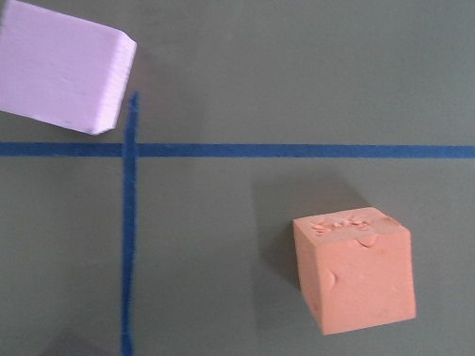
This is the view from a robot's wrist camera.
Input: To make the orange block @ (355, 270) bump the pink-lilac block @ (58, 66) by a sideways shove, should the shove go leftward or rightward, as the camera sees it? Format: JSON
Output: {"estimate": "leftward"}
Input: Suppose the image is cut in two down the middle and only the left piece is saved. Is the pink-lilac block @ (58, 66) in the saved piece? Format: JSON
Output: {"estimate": "yes"}
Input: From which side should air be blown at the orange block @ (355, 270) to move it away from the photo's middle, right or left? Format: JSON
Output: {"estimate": "left"}
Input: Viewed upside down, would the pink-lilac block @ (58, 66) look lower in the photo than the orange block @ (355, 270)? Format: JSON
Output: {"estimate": "yes"}
